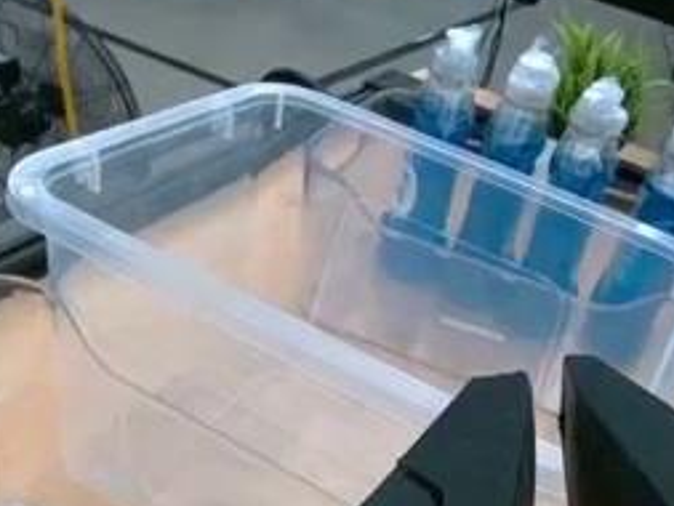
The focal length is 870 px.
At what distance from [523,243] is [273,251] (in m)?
0.14

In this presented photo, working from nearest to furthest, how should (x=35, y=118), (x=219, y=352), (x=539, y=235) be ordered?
(x=219, y=352)
(x=539, y=235)
(x=35, y=118)

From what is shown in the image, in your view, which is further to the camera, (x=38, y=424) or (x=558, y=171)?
(x=558, y=171)

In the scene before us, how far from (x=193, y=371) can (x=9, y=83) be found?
170.1cm

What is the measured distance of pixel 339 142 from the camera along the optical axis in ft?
1.51

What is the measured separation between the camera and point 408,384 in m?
0.26

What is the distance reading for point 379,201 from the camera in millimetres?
468

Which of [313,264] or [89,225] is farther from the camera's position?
[313,264]

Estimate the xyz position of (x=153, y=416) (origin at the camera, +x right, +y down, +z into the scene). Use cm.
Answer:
(-7.0, 6.4, 35.2)

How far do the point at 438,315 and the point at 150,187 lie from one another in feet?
0.59

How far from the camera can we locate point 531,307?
447 millimetres

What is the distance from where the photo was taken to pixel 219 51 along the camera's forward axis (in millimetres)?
3347

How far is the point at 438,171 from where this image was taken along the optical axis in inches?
17.14

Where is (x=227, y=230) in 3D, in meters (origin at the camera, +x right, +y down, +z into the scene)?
(-0.053, -0.012, 0.449)

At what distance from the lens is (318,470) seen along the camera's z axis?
309mm

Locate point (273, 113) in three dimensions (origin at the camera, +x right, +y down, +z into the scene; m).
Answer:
(-0.031, -0.072, 0.454)

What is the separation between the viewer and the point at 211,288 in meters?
0.29

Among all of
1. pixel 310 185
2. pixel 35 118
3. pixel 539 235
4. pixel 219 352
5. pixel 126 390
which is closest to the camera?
pixel 219 352

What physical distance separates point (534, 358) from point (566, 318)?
0.132ft

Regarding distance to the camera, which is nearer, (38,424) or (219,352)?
(219,352)

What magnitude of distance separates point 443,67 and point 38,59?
1519 mm

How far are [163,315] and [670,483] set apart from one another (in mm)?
266

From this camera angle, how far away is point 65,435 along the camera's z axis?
0.40 meters
